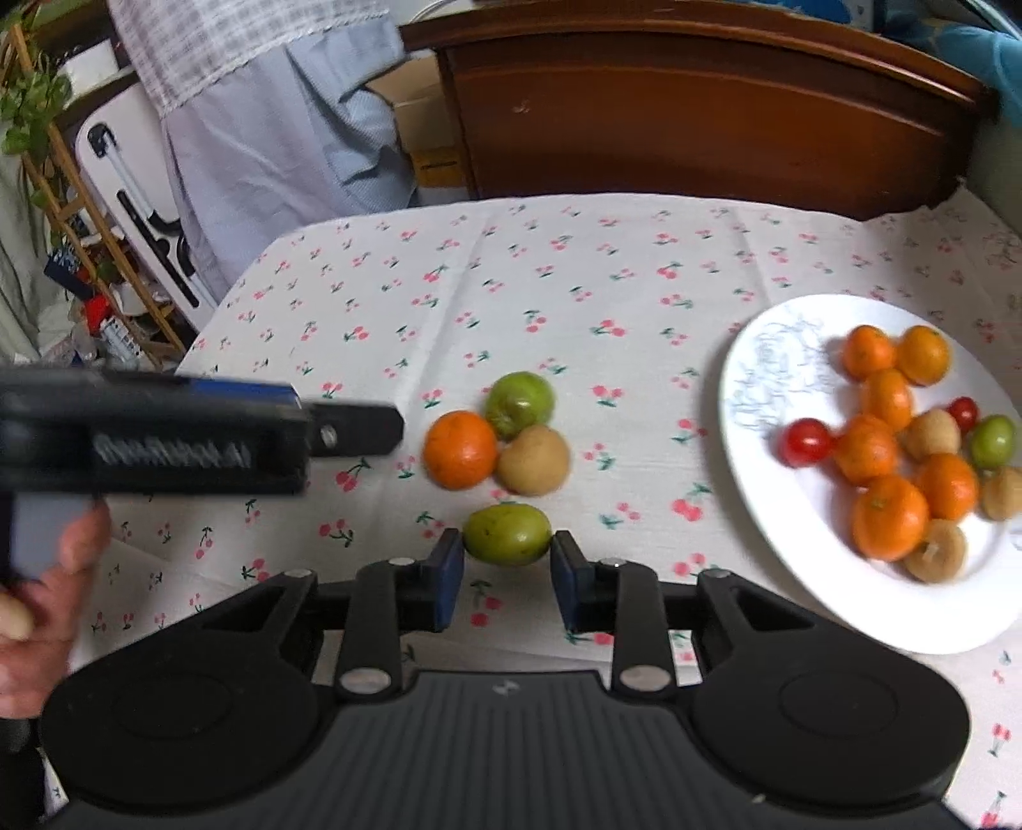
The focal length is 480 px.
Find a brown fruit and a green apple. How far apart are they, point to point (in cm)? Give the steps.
Brown fruit: pixel (534, 460), depth ≈ 18.5 cm
Green apple: pixel (519, 404), depth ≈ 20.0 cm
Offset in the image plane ≈ 2.3 cm
Depth offset = 20.0 − 18.5 = 1.5 cm
Total distance = √(offset in the image plane² + depth offset²) = √(2.3² + 1.5²) = 2.7 cm
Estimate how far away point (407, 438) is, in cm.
22.8
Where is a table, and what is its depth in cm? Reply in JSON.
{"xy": [575, 269], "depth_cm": 28.6}
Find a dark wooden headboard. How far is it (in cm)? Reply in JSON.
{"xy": [703, 109], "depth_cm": 28.3}
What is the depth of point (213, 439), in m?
0.09
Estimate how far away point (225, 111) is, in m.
0.43
